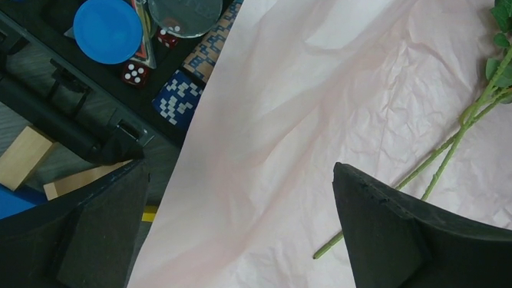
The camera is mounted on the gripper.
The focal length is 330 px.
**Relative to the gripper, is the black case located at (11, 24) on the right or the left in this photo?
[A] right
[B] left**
B

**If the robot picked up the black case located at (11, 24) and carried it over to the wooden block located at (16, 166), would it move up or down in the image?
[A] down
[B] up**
A

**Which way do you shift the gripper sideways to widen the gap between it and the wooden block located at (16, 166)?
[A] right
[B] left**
A

